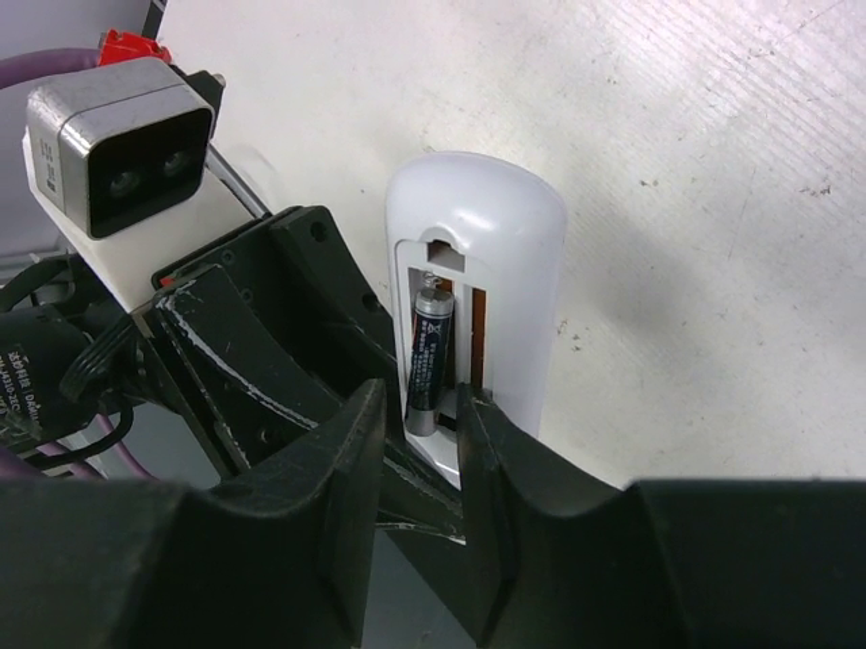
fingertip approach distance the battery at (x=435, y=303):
0.7 centimetres
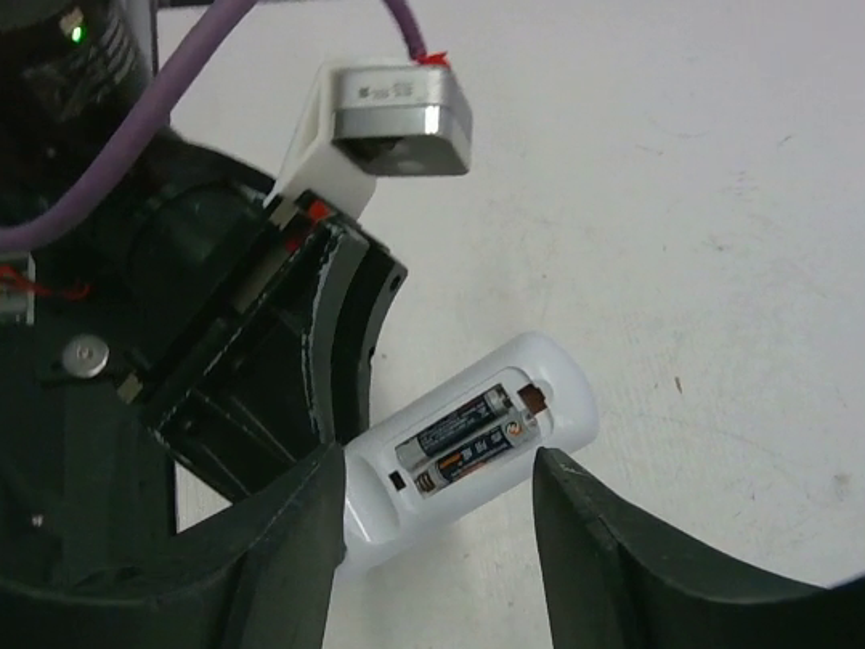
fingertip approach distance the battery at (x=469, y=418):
4.9 centimetres
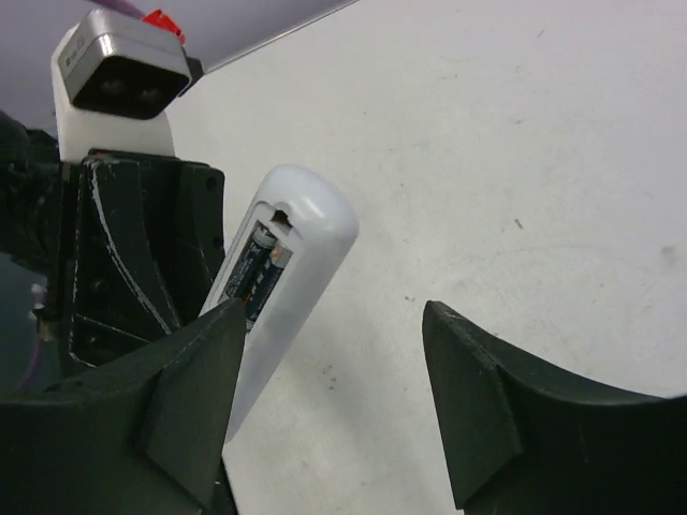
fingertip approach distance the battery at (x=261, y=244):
2.6 centimetres
